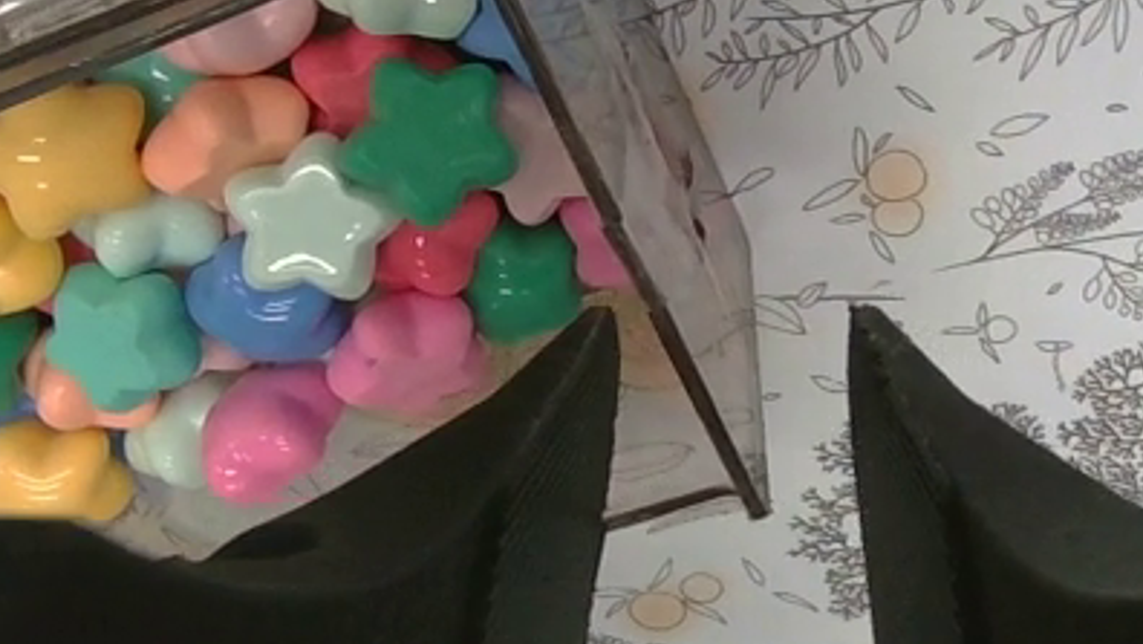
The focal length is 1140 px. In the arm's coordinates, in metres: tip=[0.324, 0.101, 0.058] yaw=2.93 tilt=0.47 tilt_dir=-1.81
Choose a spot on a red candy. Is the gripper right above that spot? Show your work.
Red candy: at (422, 258)
Spot straight below the gripper: (729, 331)
Offset right in the image ≈ -0.045 m
Offset up in the image ≈ 0.001 m
Image right, in the arm's axes = (cos(yaw), sin(yaw)) = (cos(2.93), sin(2.93)) = (-0.978, 0.210)
Image up, in the arm's axes = (-sin(yaw), cos(yaw)) = (-0.210, -0.978)
Move = offset right · image right + offset up · image up = -0.045 · (-0.978, 0.210) + 0.001 · (-0.210, -0.978) = (0.044, -0.010) m
Goal = tip + move = (0.324, 0.101) + (0.044, -0.010) = (0.368, 0.091) m
Distance to move = √(0.044² + (-0.010)²) = 0.045 m
Lined up (within 0.02 m)? 0.045 ≥ 0.02, so no
